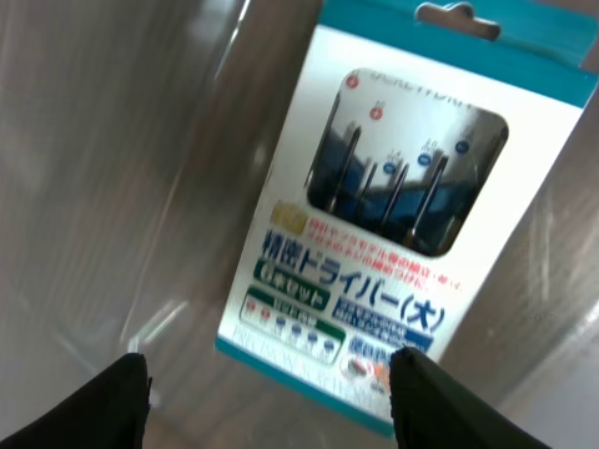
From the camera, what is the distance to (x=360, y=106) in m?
0.113

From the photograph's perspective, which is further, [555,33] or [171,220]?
[171,220]

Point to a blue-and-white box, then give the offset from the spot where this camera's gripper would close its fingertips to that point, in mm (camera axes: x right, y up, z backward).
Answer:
(411, 213), offset (38, 37, -22)

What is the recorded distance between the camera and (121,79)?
0.168 metres

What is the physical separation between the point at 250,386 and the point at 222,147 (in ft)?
0.353

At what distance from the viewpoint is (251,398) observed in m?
0.185

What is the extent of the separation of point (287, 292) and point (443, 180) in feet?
0.195

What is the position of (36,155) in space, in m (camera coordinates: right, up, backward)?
(-0.130, 0.034, -0.193)

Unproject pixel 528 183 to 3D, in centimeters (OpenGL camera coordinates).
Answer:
(5.9, 1.0, -10.7)

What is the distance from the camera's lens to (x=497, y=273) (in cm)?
14.1

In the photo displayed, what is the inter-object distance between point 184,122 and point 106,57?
46 mm

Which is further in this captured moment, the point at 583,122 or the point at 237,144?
the point at 237,144

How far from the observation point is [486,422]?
0.206 feet

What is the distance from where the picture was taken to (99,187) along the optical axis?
185 mm

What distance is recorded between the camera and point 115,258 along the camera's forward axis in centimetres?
19.2

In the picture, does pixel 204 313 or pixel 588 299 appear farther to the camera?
pixel 204 313

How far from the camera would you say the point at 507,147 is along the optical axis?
0.348 feet

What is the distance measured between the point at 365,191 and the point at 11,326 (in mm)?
231
